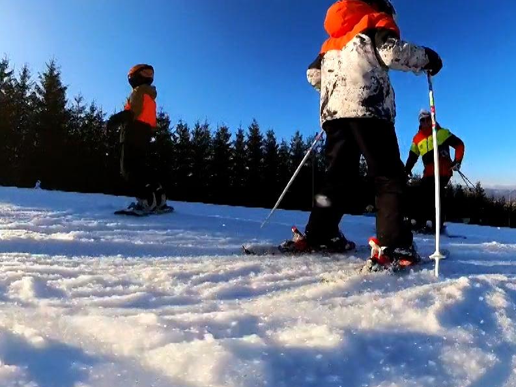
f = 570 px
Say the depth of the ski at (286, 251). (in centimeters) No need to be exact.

258 centimeters

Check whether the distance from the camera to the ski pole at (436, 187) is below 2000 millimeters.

No

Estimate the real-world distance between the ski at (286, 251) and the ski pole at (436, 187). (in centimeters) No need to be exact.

73 centimeters

